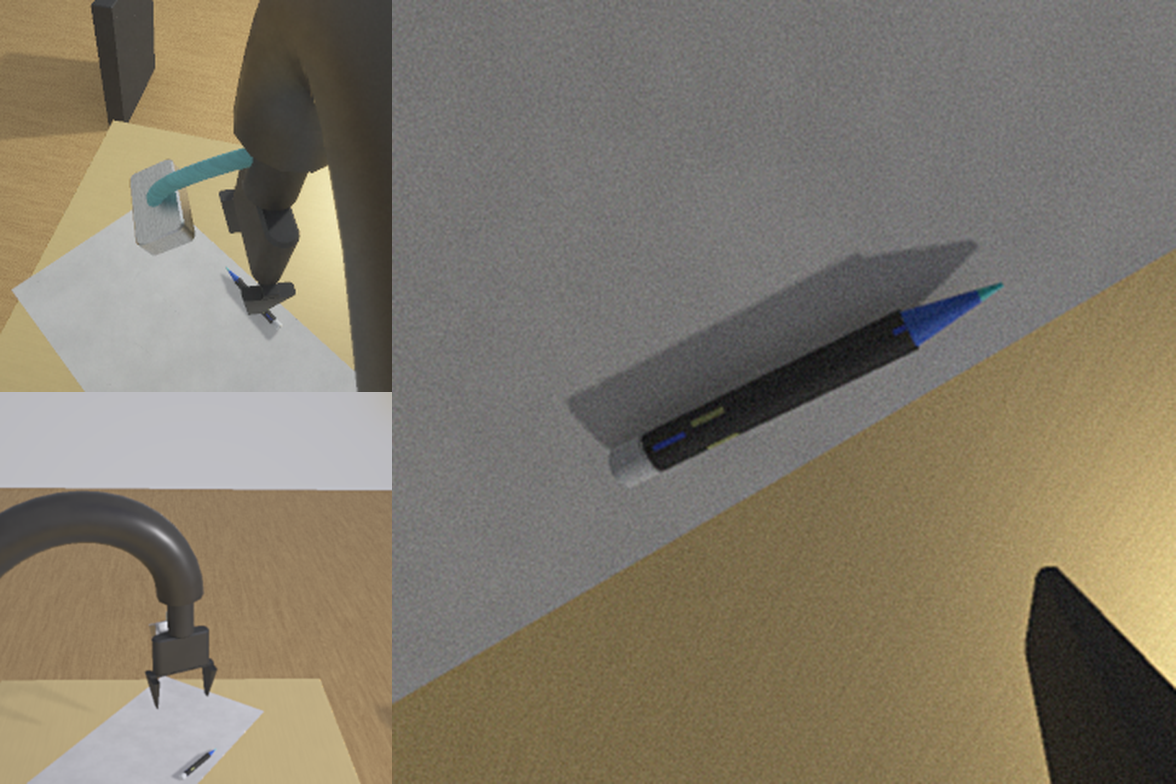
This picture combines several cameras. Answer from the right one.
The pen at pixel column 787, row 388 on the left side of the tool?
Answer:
No.
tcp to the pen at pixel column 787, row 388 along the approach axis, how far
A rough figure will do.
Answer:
4in.
